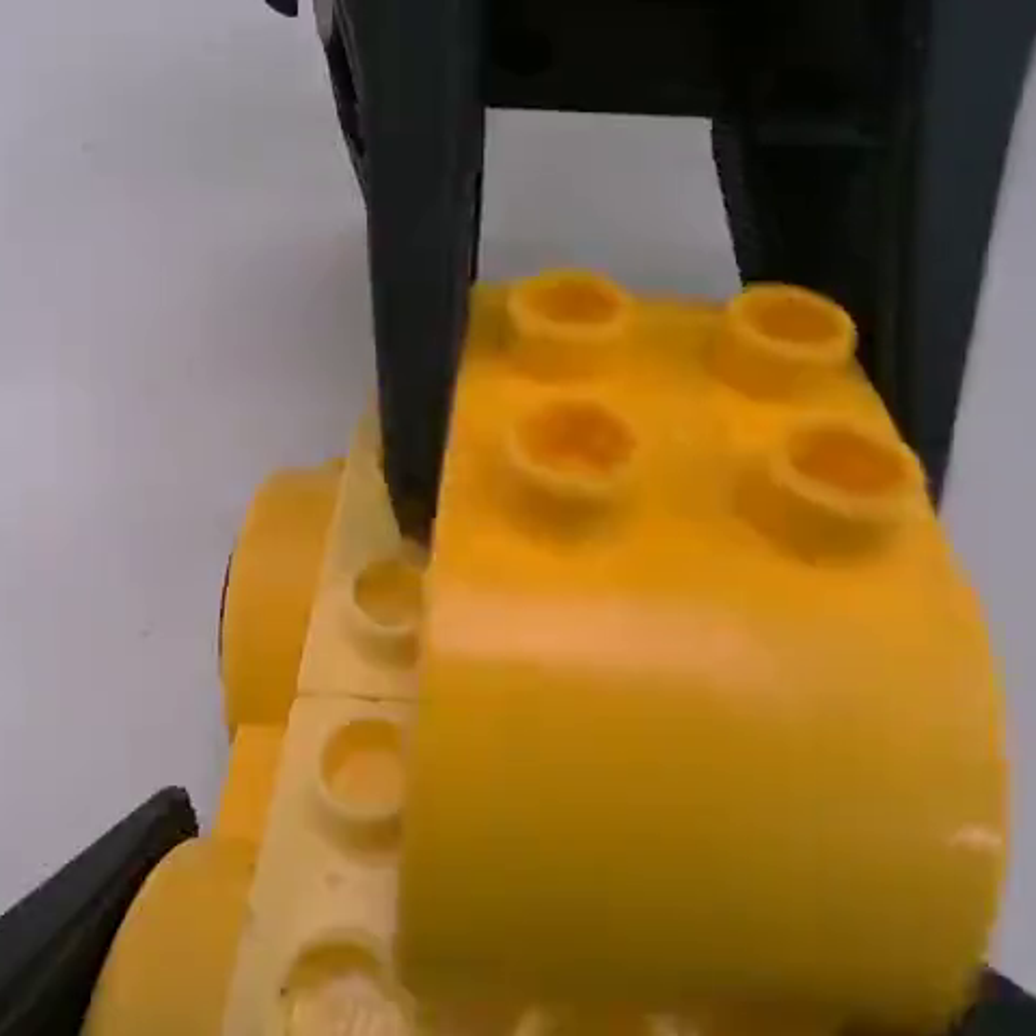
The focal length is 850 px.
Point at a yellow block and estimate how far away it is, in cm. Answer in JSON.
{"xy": [711, 767], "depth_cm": 4.7}
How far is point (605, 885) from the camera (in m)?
0.05
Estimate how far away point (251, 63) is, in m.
0.22
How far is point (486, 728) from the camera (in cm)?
4.8
